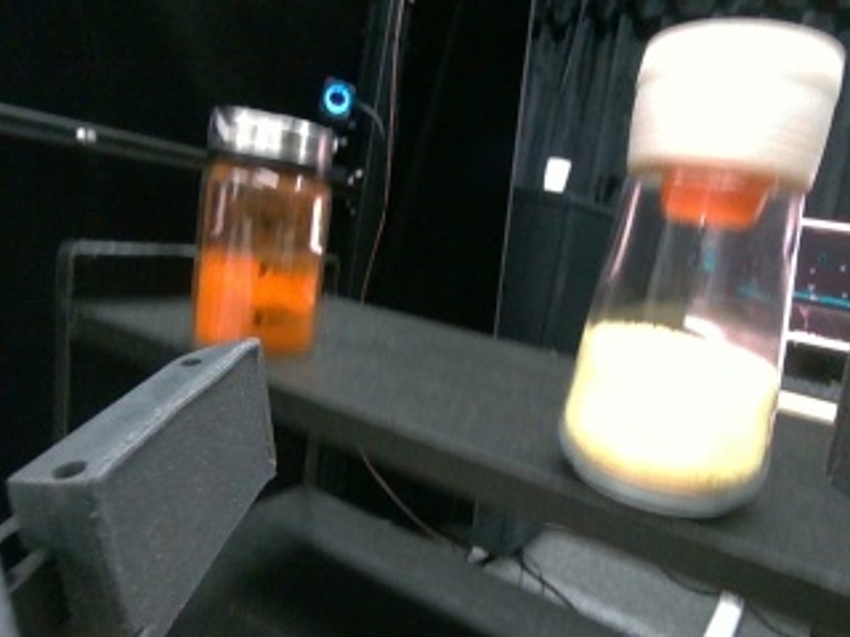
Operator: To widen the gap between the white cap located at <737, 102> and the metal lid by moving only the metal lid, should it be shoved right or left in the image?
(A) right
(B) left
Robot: B
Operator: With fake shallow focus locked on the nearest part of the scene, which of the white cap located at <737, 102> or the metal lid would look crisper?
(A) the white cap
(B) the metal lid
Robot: A
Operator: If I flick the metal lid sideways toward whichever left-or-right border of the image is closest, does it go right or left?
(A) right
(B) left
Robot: B
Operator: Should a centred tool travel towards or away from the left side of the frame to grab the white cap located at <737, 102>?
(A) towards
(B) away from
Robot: B
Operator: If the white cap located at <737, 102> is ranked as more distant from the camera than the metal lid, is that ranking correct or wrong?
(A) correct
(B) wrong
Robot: B
